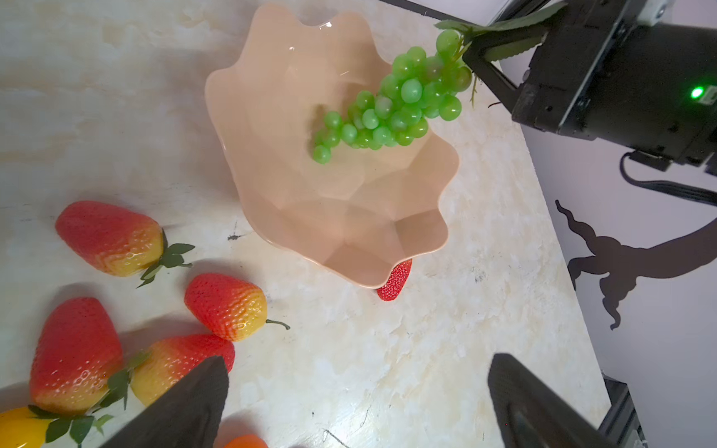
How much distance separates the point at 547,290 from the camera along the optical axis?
1.609ft

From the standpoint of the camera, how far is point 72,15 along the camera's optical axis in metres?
0.206

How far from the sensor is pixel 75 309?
16.5 centimetres

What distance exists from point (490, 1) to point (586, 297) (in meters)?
0.608

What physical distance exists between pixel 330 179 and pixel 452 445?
1.007ft

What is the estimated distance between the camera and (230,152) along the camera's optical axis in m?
0.196

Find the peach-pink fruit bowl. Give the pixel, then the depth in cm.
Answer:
[341, 217], 28.7 cm

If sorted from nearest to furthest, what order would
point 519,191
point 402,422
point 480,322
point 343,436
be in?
point 343,436 → point 402,422 → point 480,322 → point 519,191

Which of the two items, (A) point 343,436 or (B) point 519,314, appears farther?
(B) point 519,314

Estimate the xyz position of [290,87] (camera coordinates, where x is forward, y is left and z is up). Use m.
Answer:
(0.274, 0.068, 0.128)

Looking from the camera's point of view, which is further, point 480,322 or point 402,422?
point 480,322

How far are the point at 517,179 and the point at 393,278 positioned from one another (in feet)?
1.199

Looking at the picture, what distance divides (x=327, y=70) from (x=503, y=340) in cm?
40.2

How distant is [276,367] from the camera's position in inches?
9.32

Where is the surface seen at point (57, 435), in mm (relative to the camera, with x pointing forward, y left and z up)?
(153, 164, -108)

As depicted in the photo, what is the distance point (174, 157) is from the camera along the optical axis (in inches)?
8.87

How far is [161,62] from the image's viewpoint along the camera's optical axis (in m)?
0.234

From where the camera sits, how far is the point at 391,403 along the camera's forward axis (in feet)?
0.941
